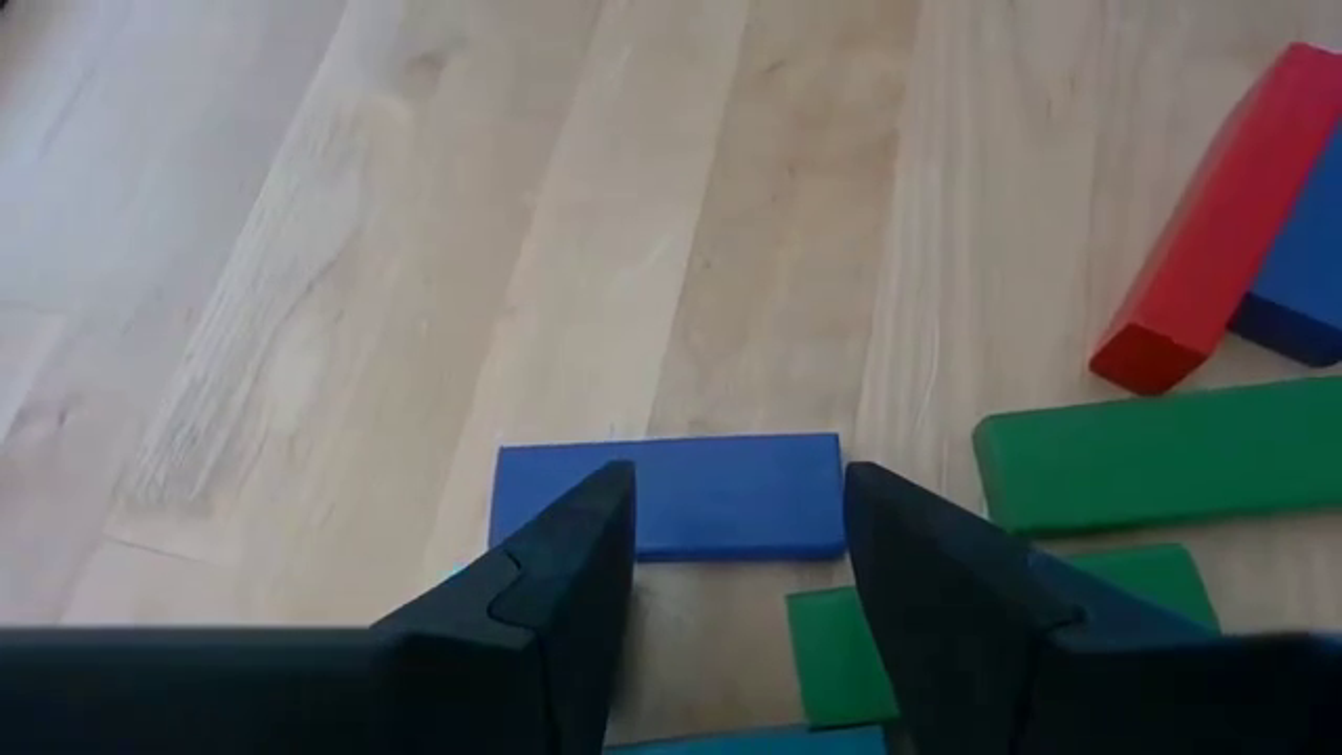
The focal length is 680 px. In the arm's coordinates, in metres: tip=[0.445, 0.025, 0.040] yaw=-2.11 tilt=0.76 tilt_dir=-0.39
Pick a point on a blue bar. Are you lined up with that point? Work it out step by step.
Blue bar: pixel (669, 498)
Spot straight below the gripper: (748, 537)
Gap right in the picture ≈ -0.016 m
Gap up in the picture ≈ 0.008 m
Picture right, in the arm's axes = (cos(yaw), sin(yaw)) = (cos(-2.11), sin(-2.11)) = (-0.513, -0.858)
Picture up, in the arm's axes = (-sin(yaw), cos(yaw)) = (0.858, -0.513)
Move = gap right · picture right + gap up · picture up = -0.016 · (-0.513, -0.858) + 0.008 · (0.858, -0.513) = (0.015, 0.010) m
New position = tip + move = (0.445, 0.025) + (0.015, 0.010) = (0.460, 0.035) m
Length of the move = √(0.015² + 0.010²) = 0.018 m
Lined up (within 0.02 m)? 0.018 < 0.02, so yes
